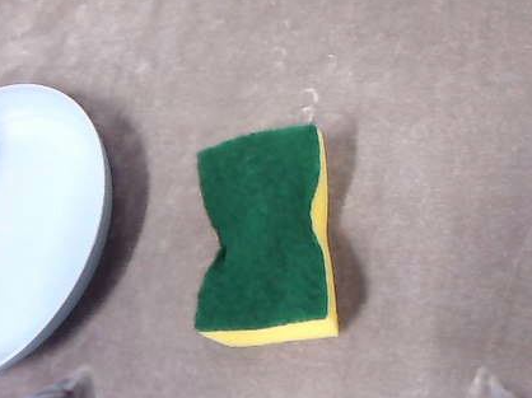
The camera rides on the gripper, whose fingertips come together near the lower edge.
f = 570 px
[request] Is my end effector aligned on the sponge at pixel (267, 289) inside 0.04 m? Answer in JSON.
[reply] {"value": true}
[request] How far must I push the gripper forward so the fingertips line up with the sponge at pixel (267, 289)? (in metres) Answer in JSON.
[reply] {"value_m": 0.127}
